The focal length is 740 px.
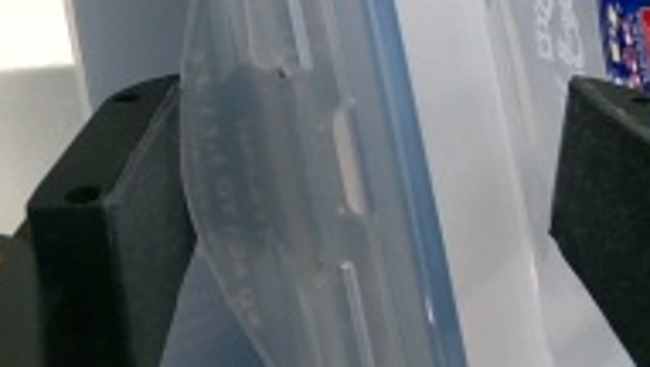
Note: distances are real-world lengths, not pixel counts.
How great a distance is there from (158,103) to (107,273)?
2.8 centimetres

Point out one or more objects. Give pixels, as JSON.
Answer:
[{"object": "container", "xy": [423, 86]}]

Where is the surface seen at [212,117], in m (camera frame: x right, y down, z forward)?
(-0.016, -0.010, 0.108)

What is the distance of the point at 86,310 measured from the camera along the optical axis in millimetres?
78

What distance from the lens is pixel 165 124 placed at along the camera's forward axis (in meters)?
0.095

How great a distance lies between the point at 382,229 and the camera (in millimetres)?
96

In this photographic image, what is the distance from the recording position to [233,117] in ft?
0.344

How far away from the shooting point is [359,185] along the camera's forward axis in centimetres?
9.5

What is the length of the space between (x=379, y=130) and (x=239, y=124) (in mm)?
22

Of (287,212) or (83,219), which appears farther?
(287,212)

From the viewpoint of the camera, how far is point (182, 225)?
0.099 metres

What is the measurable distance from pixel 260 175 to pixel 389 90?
24mm

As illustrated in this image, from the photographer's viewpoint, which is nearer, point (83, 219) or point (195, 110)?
point (83, 219)

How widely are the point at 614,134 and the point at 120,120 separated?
0.061m

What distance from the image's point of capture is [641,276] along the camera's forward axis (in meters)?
0.084

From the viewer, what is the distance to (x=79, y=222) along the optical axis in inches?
2.92

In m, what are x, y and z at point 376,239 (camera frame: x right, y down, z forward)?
(0.007, 0.007, 0.096)
